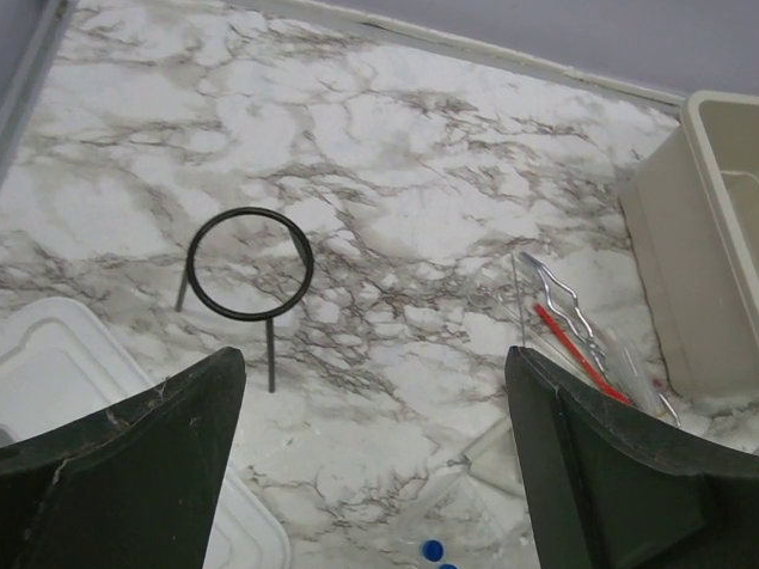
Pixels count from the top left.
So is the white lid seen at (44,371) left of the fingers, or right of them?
left
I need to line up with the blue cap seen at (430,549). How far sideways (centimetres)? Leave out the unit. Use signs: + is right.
3
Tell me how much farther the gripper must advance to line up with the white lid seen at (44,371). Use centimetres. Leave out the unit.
13
